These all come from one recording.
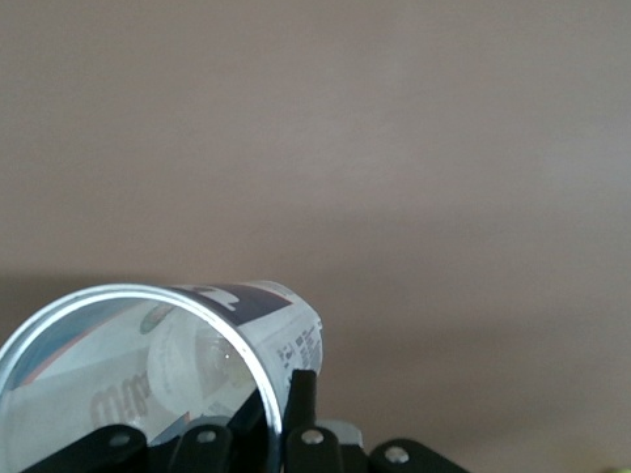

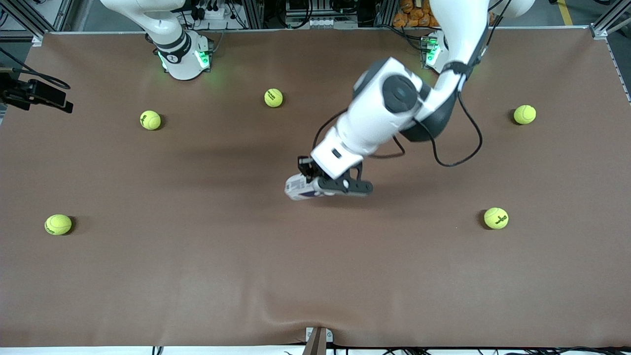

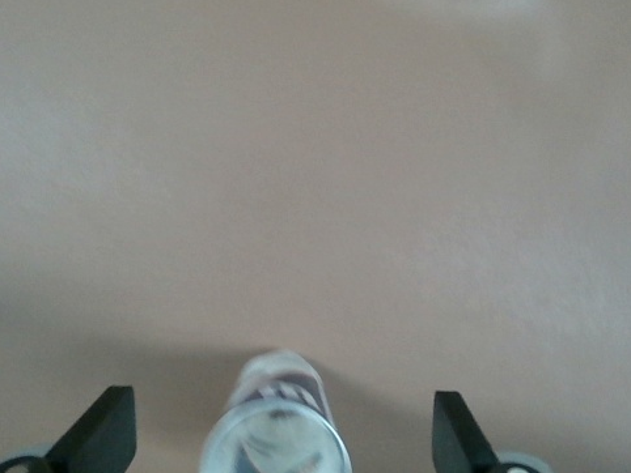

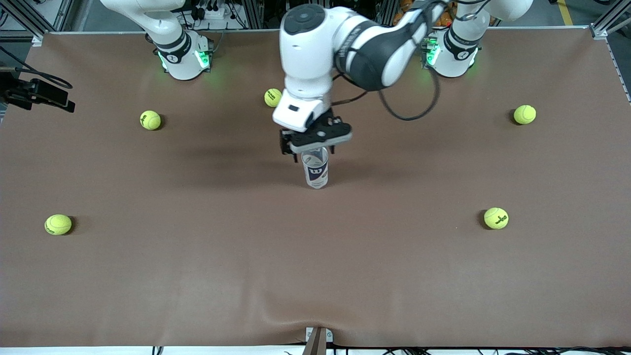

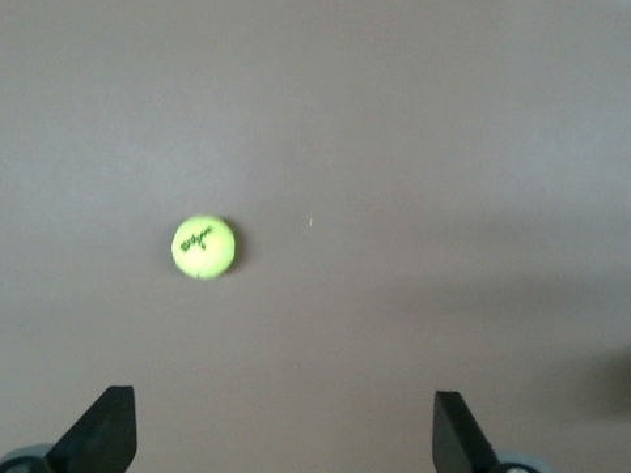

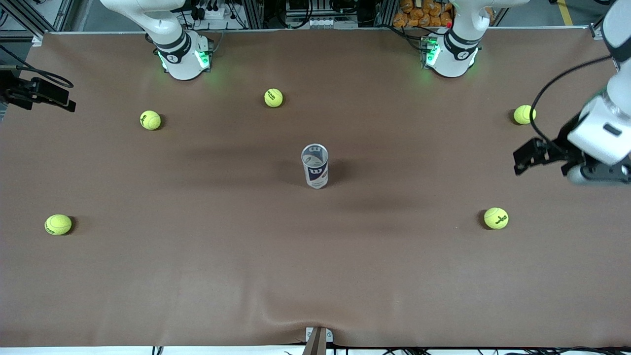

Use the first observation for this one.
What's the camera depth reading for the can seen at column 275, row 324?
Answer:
17.3 cm
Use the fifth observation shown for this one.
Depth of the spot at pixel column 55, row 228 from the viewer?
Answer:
60.7 cm
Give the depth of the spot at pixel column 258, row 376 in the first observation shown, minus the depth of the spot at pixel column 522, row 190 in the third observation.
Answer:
-35.8 cm
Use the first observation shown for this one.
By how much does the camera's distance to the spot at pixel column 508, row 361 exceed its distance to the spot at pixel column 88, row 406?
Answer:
42.7 cm
